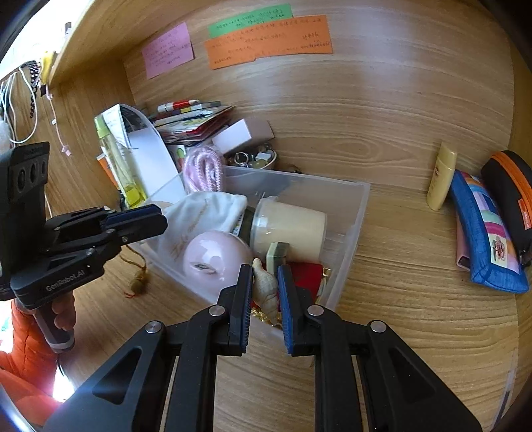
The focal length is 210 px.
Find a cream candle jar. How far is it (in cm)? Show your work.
Location: (289, 229)
Endpoints: (252, 225), (324, 237)
Apparent size = sqrt((324 - 252)**2 + (237 - 225)**2) = 73 px
Real size ~ 6.6 cm
Distance from the camera = focal length * real size / apparent size = 210 * 6.6 / 73 = 19.0 cm
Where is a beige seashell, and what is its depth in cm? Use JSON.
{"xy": [266, 289], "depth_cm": 11.4}
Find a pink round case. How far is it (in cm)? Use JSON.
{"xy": [216, 258], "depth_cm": 15.7}
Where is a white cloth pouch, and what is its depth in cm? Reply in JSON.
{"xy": [203, 213], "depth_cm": 20.9}
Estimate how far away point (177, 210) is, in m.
0.20
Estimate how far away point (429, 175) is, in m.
0.24
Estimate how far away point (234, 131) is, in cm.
27.8
